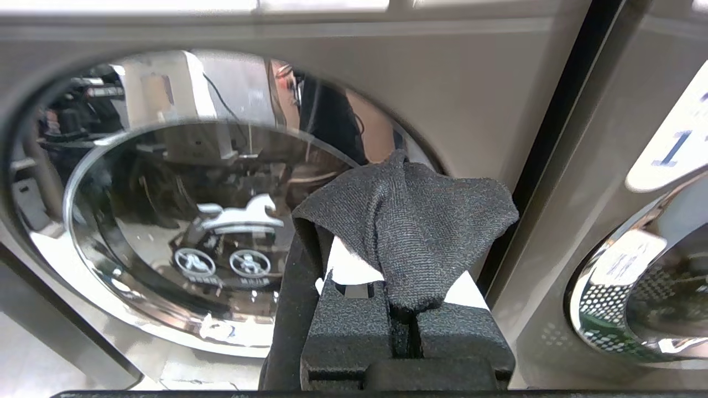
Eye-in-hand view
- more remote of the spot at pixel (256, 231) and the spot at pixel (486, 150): the spot at pixel (256, 231)
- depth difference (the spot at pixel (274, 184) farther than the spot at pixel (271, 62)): 111 millimeters
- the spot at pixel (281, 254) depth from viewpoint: 473 millimeters
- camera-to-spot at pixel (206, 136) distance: 343 millimeters
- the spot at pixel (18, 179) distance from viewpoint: 369 millimeters
